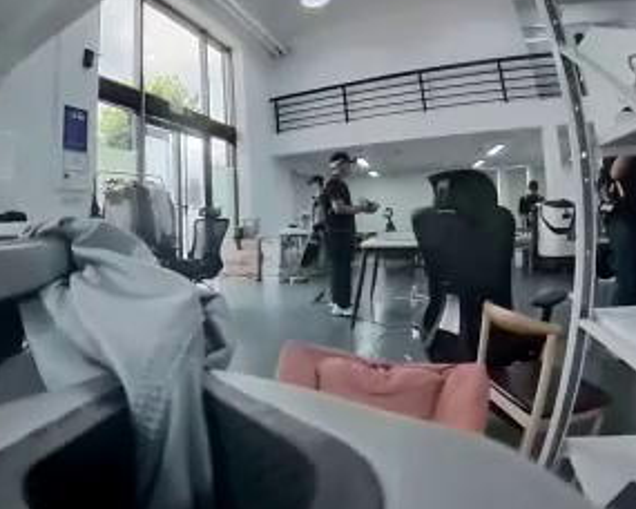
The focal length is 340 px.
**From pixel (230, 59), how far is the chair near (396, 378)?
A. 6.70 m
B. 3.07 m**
A.

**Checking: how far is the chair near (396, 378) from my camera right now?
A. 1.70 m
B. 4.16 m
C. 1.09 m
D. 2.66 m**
C.

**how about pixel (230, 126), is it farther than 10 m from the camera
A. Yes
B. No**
B.

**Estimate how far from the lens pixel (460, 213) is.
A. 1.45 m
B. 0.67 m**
A.

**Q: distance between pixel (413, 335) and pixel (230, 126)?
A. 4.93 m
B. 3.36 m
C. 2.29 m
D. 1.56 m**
A.

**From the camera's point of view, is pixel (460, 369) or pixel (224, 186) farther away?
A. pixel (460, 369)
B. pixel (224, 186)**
B.

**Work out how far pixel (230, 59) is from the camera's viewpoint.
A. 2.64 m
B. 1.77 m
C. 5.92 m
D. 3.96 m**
C.

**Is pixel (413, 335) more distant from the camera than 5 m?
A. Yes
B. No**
B.

